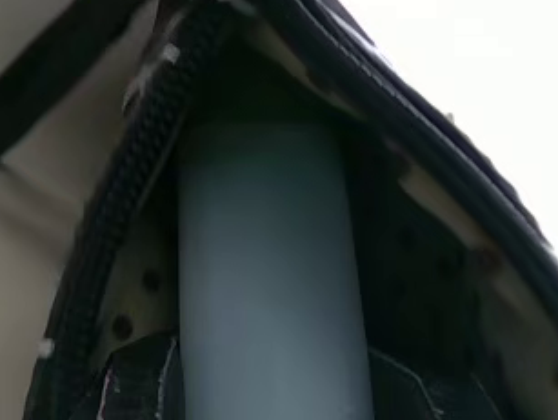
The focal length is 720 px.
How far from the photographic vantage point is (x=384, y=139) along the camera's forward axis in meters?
0.086

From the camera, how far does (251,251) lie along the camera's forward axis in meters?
0.091

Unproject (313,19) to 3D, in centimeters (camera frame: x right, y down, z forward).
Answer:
(0.4, -2.1, 8.4)

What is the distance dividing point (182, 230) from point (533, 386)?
48mm

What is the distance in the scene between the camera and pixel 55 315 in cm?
8.1

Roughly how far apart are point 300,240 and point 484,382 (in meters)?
0.028

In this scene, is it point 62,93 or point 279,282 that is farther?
point 62,93

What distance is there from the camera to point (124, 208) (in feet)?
0.279

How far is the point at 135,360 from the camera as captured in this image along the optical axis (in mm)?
83

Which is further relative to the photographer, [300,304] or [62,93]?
[62,93]

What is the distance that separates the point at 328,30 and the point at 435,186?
2.2cm

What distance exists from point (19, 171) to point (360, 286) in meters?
0.070

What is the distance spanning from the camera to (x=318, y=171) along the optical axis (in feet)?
0.320

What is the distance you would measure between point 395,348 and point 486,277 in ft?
0.052

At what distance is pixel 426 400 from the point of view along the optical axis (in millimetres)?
75

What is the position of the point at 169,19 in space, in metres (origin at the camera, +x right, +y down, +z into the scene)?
(-0.014, -0.023, 0.090)

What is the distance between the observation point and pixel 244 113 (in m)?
0.099

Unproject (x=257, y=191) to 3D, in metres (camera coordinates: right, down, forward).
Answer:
(-0.003, -0.002, 0.095)

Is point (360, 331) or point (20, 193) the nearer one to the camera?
point (360, 331)

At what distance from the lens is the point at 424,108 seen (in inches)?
3.35

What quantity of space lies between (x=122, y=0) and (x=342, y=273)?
0.184 ft
